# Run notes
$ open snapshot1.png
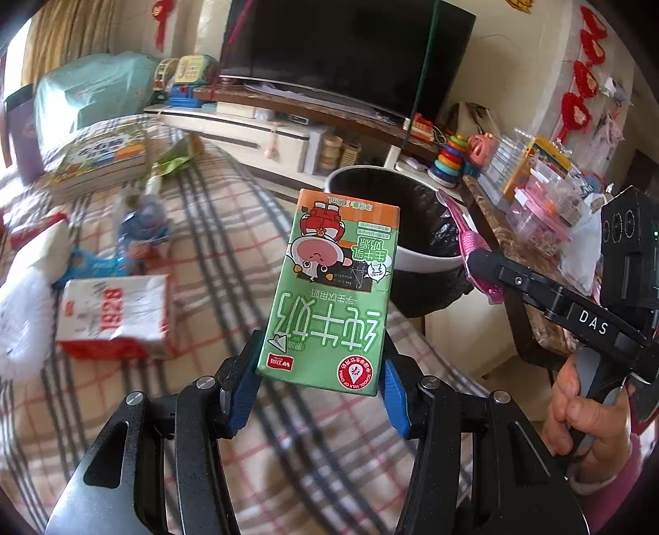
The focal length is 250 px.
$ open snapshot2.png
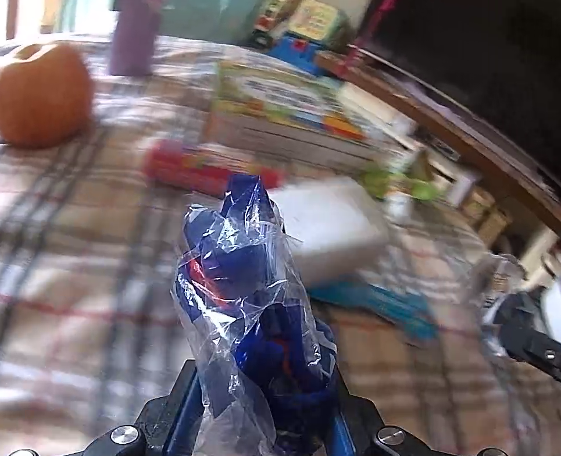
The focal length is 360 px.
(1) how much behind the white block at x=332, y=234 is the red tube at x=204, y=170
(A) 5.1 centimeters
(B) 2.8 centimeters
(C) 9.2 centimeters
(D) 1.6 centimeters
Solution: (A) 5.1 centimeters
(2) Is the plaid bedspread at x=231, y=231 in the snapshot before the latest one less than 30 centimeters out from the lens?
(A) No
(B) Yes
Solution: (B) Yes
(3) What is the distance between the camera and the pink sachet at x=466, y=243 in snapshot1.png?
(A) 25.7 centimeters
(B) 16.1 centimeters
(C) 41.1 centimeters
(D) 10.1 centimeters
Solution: (B) 16.1 centimeters
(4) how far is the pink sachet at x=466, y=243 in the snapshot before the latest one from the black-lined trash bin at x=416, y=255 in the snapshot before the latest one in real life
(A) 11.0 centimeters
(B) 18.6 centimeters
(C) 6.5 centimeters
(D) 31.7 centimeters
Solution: (C) 6.5 centimeters
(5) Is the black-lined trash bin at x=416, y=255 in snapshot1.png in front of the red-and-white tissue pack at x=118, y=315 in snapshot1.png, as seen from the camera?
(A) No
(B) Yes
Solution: (A) No
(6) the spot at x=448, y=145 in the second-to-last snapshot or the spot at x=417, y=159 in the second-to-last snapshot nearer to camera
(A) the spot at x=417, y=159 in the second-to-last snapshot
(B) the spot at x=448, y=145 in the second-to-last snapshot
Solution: (B) the spot at x=448, y=145 in the second-to-last snapshot
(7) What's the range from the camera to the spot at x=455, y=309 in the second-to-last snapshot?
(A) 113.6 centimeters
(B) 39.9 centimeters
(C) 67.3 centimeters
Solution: (C) 67.3 centimeters
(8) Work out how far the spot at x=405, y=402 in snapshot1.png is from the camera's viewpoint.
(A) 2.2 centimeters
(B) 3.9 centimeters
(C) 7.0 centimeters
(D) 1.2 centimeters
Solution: (C) 7.0 centimeters
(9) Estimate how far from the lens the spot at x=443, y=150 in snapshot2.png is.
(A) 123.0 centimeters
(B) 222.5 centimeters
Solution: (A) 123.0 centimeters
